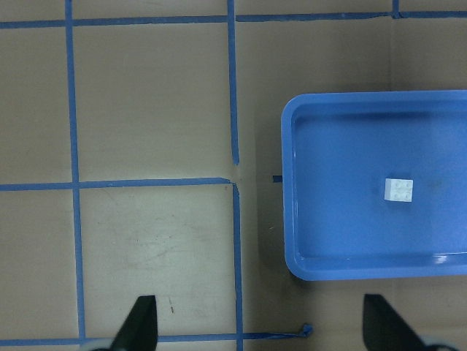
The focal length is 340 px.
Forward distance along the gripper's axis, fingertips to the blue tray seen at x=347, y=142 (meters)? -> The blue tray is 0.360 m ahead.
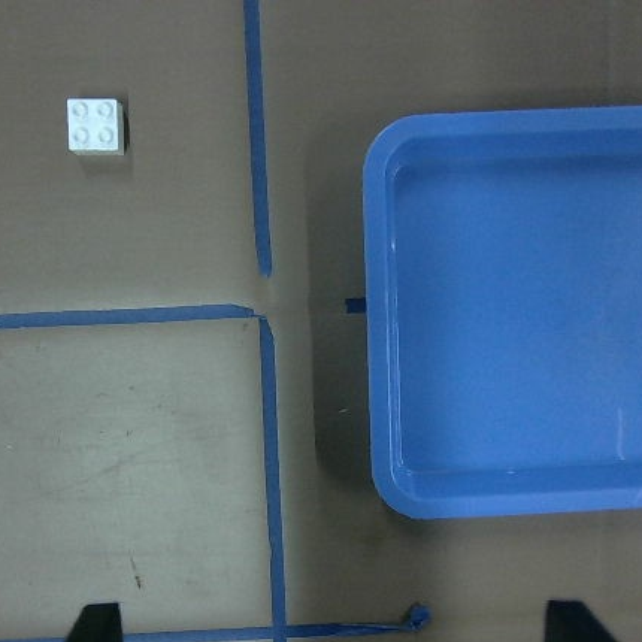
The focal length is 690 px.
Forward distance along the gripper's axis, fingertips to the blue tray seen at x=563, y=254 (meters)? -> The blue tray is 0.333 m ahead.
